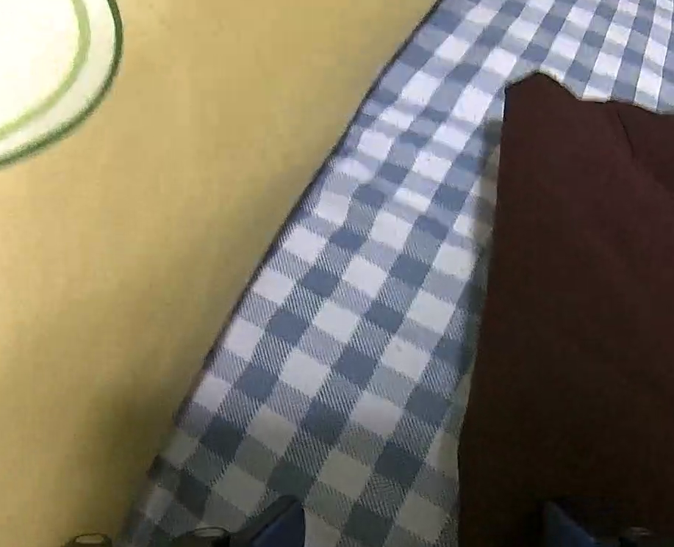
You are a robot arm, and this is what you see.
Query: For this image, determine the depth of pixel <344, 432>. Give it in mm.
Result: 182 millimeters
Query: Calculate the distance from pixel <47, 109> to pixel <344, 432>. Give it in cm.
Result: 14.2 centimeters
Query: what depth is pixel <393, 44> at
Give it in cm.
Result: 27.8 centimeters
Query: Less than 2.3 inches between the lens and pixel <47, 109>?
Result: nope
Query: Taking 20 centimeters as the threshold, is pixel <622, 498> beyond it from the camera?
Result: nope
